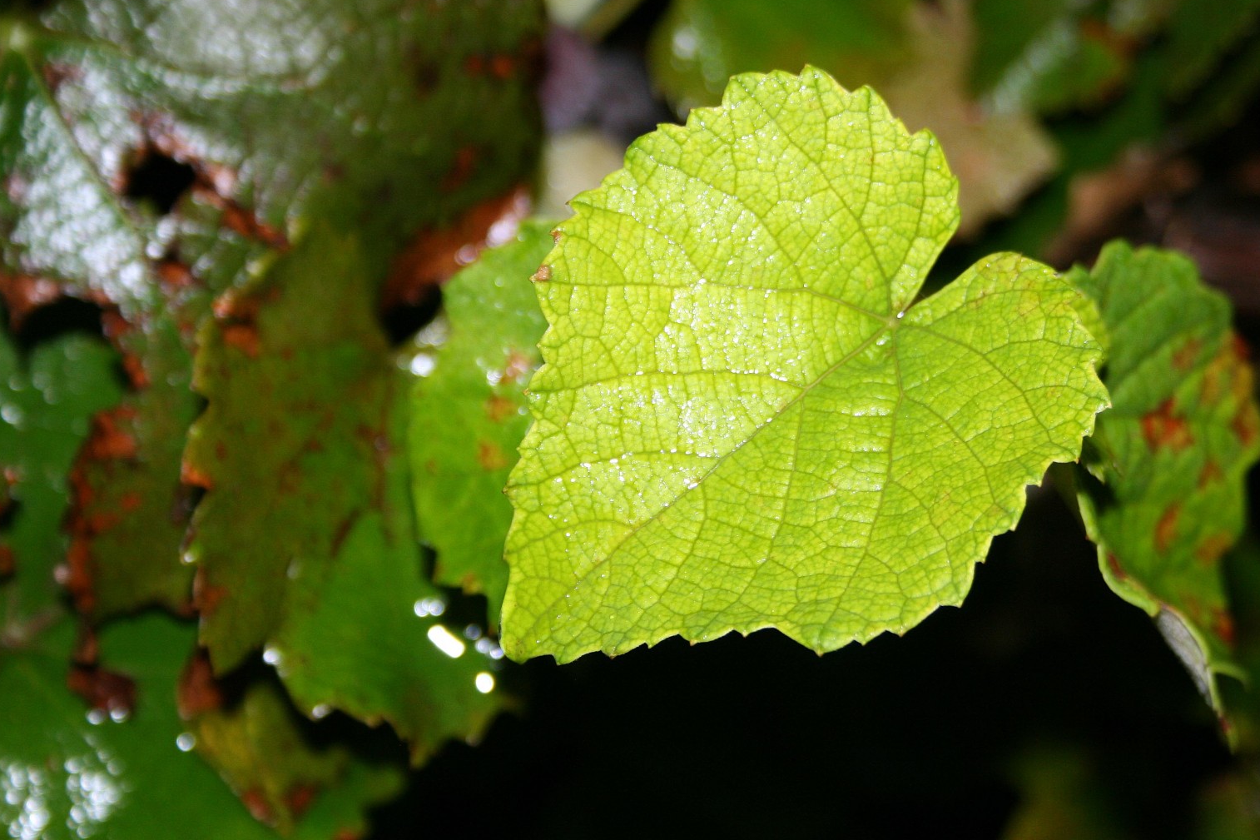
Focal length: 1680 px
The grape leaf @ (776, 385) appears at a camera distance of 169 millimetres.
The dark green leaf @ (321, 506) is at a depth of 190 millimetres.
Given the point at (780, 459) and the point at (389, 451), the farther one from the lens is the point at (389, 451).
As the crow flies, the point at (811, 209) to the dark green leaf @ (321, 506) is 66 millimetres.
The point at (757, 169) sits 171 millimetres from the camera.
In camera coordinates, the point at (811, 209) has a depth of 173 millimetres.
